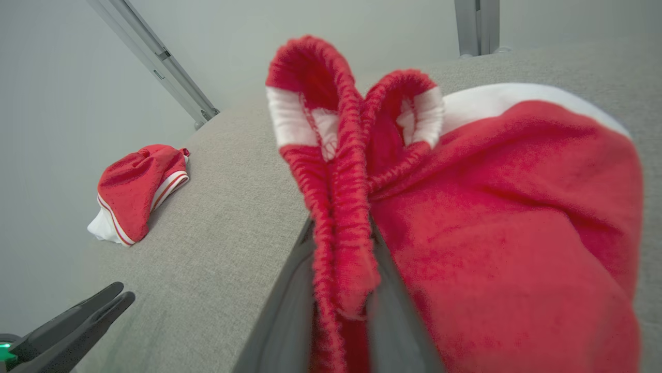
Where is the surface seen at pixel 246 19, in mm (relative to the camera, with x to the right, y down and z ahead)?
(-229, -452, 688)

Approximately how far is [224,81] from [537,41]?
905 millimetres

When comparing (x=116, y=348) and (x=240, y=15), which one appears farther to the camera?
(x=240, y=15)

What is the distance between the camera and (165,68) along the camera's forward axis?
912mm

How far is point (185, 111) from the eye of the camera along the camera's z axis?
970mm

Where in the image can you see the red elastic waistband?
[341, 171]

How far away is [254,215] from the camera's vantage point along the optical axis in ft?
0.80

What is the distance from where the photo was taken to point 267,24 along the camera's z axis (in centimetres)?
67.5

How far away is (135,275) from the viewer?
279mm

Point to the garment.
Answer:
(517,233)

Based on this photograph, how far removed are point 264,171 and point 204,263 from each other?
0.11 m

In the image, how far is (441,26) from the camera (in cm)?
51.7

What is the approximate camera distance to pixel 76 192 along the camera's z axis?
2.395ft

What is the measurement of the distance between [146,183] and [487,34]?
2.127ft

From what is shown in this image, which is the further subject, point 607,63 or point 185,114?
point 185,114

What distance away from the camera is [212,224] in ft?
0.87

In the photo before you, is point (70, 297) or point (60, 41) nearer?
point (70, 297)

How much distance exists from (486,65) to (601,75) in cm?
9.7

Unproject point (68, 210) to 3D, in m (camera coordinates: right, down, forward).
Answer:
(-0.768, 0.073, 0.717)
